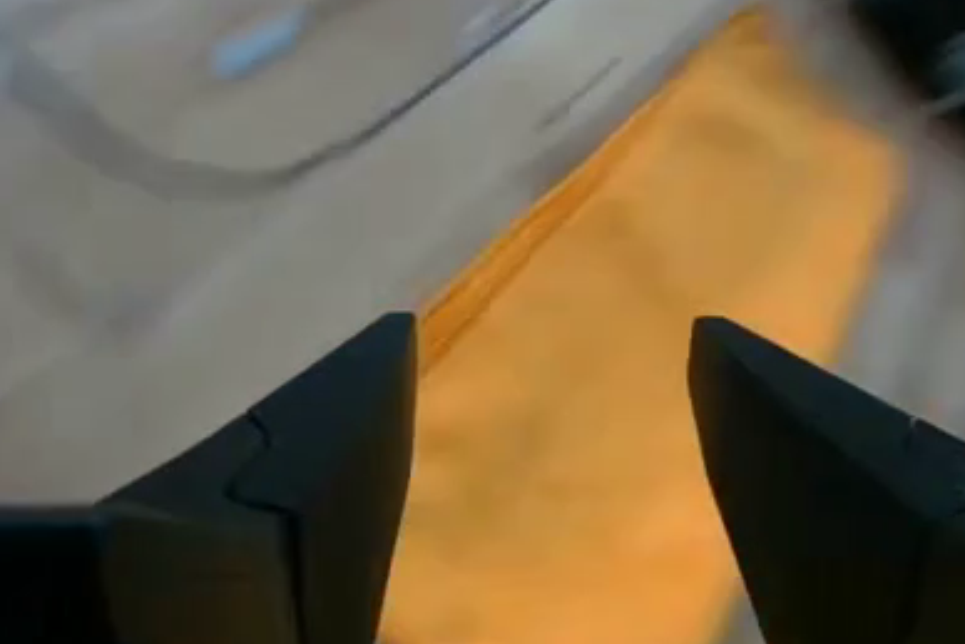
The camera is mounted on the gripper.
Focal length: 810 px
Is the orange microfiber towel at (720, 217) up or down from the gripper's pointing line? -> down
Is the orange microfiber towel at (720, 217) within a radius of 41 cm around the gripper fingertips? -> yes
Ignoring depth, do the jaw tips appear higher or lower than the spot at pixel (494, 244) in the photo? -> lower
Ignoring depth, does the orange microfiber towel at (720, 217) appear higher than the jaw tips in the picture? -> yes
